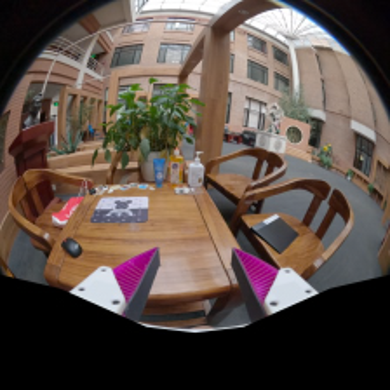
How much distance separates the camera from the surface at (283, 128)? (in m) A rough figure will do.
The distance from the camera to the surface at (283, 128) is 5.8 m.
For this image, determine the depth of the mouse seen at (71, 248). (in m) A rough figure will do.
As far as I can tell, the mouse seen at (71, 248) is 0.3 m from the camera.
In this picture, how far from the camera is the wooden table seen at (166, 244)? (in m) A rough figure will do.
The camera is separated from the wooden table seen at (166, 244) by 0.5 m.
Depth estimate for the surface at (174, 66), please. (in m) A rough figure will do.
The camera's distance to the surface at (174, 66) comes out to 3.5 m.
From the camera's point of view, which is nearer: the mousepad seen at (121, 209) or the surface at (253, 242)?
Checking the mousepad seen at (121, 209) against the surface at (253, 242), the one with less depth is the mousepad seen at (121, 209).
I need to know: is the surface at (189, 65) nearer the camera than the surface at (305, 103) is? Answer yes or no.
yes
